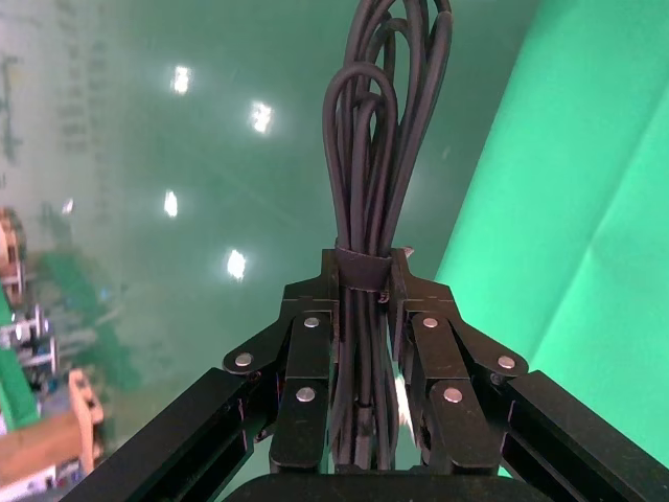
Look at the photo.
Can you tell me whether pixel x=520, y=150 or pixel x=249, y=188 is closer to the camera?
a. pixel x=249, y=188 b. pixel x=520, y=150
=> b
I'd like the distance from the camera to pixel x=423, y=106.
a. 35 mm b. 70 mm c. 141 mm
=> c
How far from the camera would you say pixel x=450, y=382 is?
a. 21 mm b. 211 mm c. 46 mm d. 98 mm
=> d
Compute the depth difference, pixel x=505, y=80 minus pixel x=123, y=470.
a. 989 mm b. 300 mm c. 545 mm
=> b
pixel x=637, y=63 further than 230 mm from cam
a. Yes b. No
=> a
